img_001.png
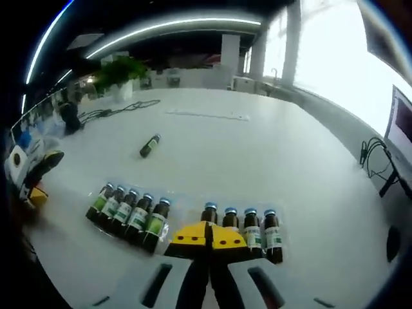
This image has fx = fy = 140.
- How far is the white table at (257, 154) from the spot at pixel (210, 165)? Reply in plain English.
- My estimate is 10.6 cm.
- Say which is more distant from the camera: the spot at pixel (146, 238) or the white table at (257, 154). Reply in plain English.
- Farther: the white table at (257, 154)
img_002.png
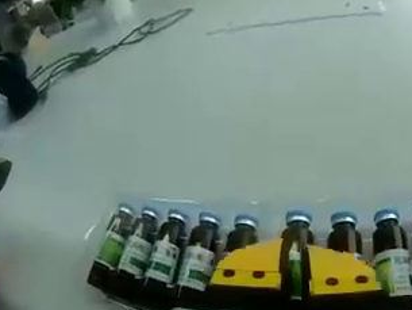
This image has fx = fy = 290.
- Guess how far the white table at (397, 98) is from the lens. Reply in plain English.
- 20.3 cm.
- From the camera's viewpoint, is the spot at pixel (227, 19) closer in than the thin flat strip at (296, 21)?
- no
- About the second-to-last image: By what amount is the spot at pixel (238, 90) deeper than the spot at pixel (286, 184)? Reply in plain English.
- 234.5 cm more distance.
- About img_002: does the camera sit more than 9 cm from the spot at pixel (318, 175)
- yes
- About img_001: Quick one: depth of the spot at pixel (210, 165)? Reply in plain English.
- Around 23.9 cm.
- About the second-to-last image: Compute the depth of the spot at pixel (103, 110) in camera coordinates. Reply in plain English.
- The camera is 55.8 cm from the spot at pixel (103, 110).
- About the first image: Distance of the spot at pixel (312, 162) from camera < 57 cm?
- yes
